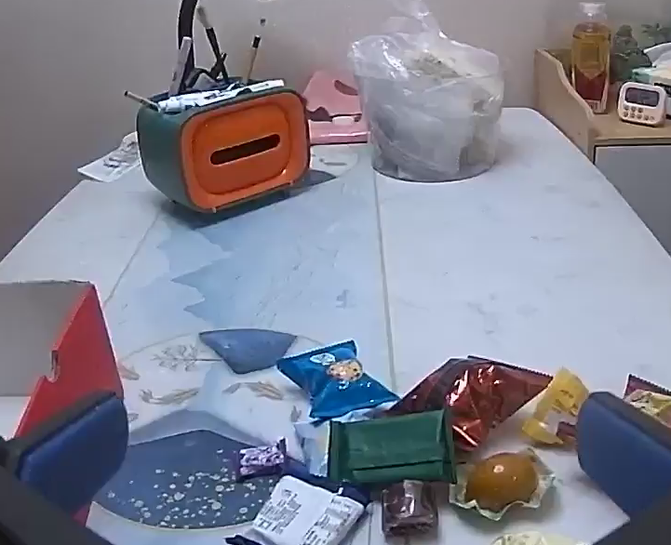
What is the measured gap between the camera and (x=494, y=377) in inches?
18.20

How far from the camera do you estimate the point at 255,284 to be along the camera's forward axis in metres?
0.711

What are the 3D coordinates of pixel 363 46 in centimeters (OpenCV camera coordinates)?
(3.8, -31.3, 92.5)

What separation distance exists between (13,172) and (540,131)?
1080 millimetres

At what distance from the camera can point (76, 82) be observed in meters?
1.288

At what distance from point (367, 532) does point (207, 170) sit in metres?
0.528

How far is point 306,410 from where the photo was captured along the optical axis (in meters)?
0.528

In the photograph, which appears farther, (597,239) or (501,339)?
(597,239)

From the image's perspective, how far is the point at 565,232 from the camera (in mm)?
762

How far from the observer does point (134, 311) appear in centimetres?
67.7

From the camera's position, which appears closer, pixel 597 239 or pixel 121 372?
pixel 121 372

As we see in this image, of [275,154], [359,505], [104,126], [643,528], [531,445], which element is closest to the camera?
[643,528]

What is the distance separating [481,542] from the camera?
399 millimetres

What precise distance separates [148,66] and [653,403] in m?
1.142

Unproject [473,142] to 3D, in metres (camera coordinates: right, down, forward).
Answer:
(0.186, -0.175, 0.917)

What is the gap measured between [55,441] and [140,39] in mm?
1282

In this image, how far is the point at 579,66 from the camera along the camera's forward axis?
1.046m

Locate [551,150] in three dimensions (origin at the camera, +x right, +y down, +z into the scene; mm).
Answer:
(329, -185, 1013)

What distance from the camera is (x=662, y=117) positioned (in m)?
0.986

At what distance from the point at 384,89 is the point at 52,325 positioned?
0.556 metres

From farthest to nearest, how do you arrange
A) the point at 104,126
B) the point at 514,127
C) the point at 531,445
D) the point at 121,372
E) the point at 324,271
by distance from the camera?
the point at 104,126, the point at 514,127, the point at 324,271, the point at 121,372, the point at 531,445

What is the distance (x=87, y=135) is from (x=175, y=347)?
34.55 inches

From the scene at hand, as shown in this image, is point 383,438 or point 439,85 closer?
point 383,438
